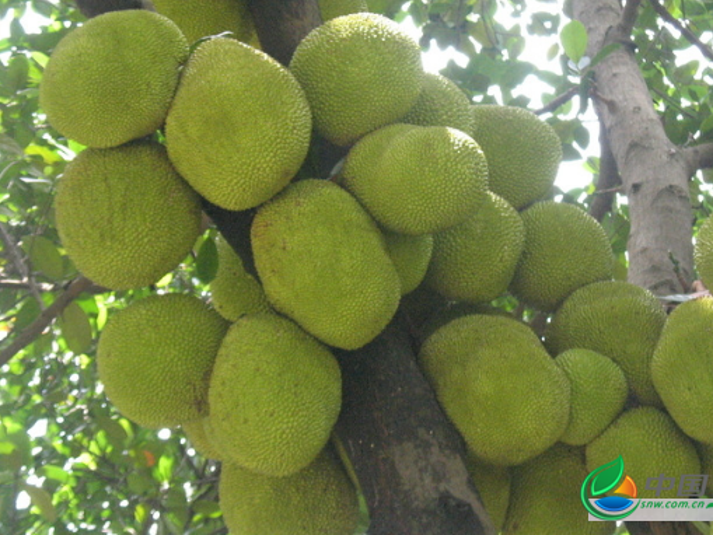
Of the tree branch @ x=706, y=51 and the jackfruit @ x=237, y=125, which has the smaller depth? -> The jackfruit.
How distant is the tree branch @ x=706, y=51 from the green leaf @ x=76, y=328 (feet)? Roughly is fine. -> 6 ft.
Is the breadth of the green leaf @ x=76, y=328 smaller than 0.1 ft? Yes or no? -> No.
